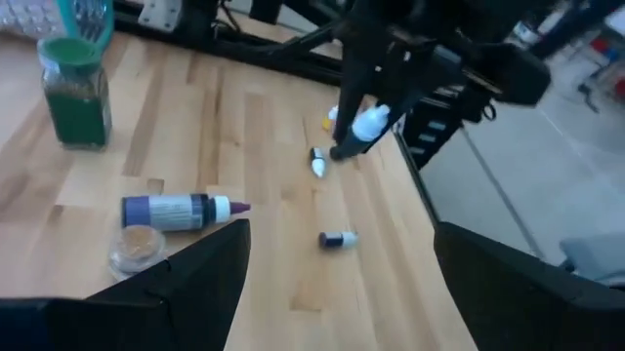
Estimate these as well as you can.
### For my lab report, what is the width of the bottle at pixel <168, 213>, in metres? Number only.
0.033

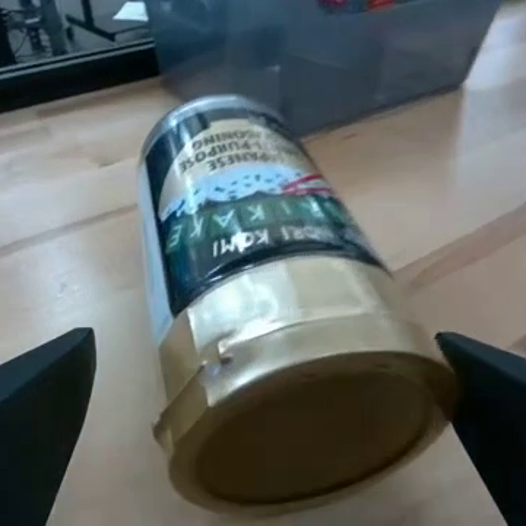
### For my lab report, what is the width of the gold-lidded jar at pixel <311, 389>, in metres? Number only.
0.050

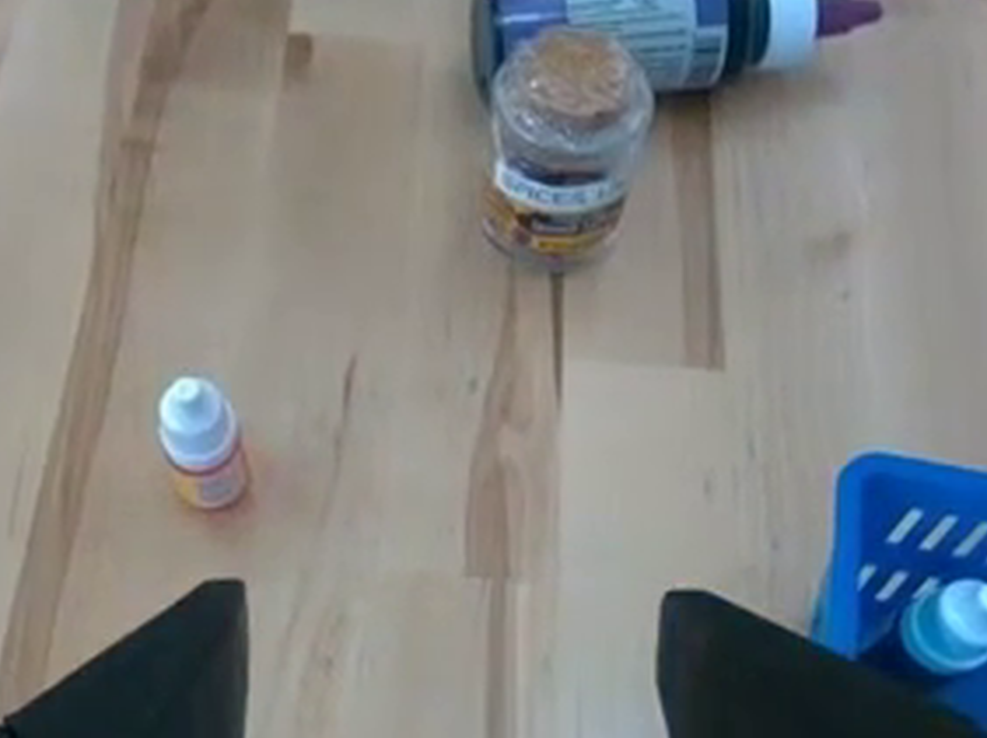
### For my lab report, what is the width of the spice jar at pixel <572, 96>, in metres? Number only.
0.035

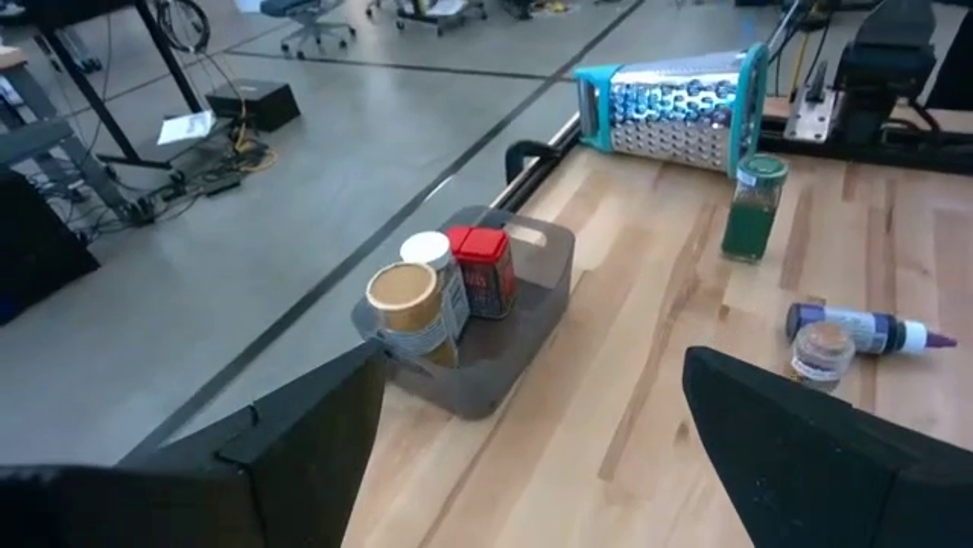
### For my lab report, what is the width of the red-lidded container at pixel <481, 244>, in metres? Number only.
0.048

